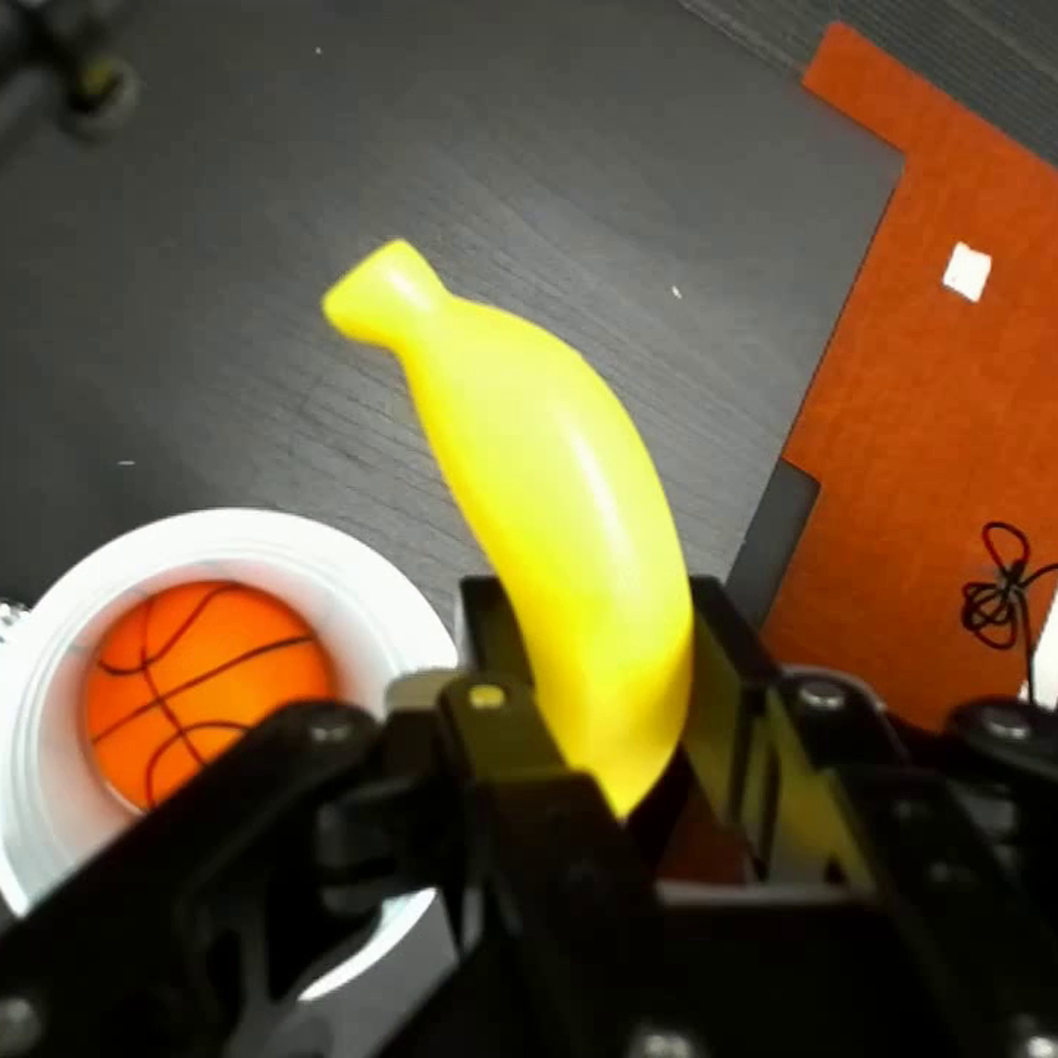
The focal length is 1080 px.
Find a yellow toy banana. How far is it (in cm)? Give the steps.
Location: (535, 443)
Edge pixels: (481, 543), (647, 453)
Span in the image = √((647 − 481)² + (543 − 453)²) = 189 px
Actual span ≈ 2.8 cm
Distance = focal length × actual span / span in the image = 1080 × 2.8 / 189 = 16.0 cm
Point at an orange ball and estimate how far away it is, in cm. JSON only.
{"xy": [209, 656], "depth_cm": 26.6}
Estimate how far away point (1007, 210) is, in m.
1.335
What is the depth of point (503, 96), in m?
0.360
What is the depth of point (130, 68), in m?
0.330
